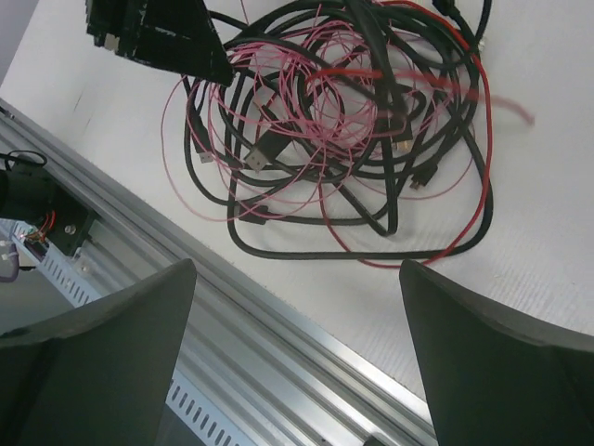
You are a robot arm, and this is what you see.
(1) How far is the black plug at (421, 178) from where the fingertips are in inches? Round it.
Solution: 8 in
